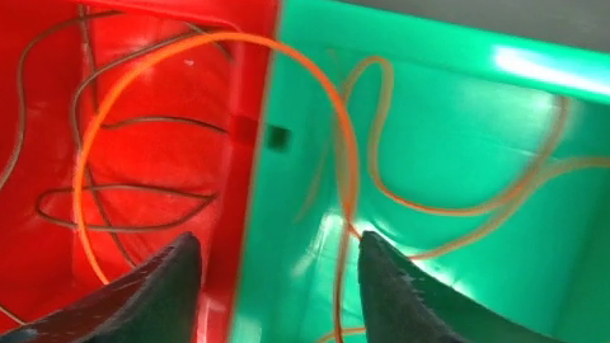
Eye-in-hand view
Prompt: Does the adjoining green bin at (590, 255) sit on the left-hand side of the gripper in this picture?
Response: nope

